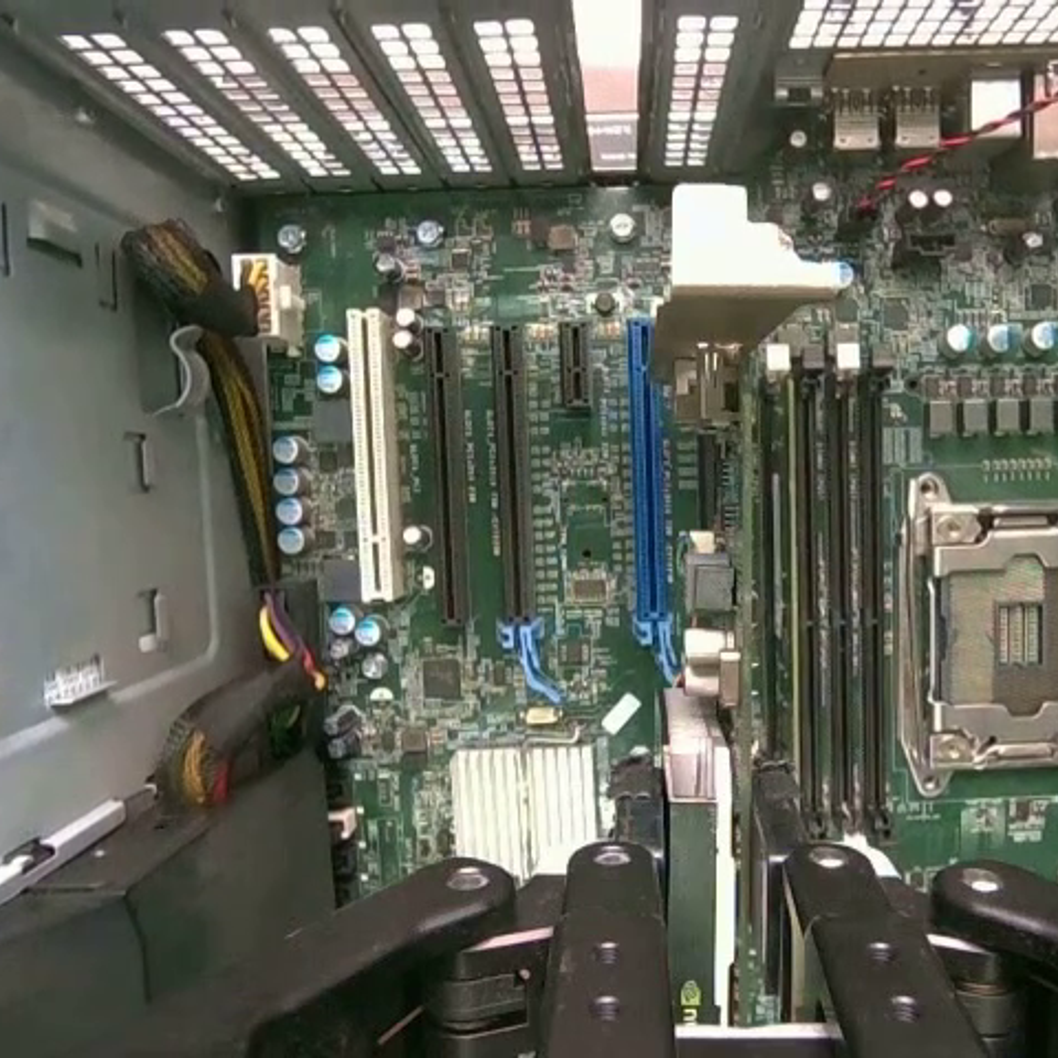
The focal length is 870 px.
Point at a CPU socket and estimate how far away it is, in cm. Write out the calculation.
Pixel: (1015, 589)
Opposite edges: (1012, 502), (1021, 765)
Apparent span = sqrt((1021 - 1012)^2 + (765 - 502)^2) = 263 px
True span: about 8.3 cm
Distance = focal length * true span / apparent span = 870 * 8.3 / 263 = 27.5 cm
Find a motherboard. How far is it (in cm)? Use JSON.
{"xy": [999, 660], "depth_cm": 27.3}
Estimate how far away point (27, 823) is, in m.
0.165
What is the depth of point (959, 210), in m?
0.265
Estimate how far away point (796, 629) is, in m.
0.269
